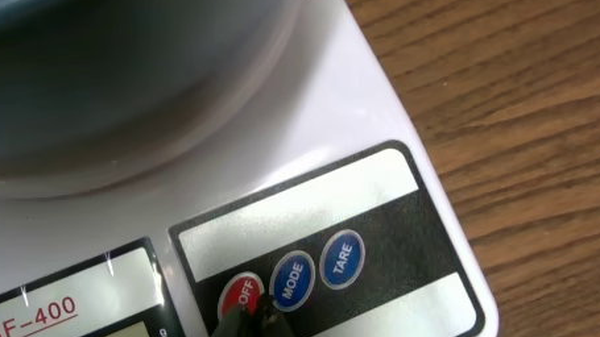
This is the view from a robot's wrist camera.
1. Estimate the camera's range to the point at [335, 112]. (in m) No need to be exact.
0.12
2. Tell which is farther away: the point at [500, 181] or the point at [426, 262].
point at [500, 181]
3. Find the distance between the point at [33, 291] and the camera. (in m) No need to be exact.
0.10
